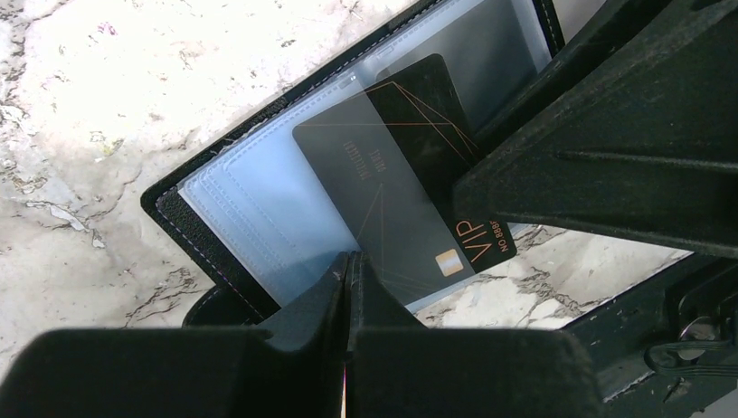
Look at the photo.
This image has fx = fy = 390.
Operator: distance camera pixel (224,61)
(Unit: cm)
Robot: approximately 12.5 centimetres
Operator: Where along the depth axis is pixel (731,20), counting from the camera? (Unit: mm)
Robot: approximately 85 millimetres
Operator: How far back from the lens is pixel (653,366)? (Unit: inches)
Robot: approximately 8.6 inches
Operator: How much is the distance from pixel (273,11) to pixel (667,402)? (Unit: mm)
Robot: approximately 318 millimetres
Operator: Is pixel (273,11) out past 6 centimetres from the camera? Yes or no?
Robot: yes
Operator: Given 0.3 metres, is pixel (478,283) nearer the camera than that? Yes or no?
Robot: yes
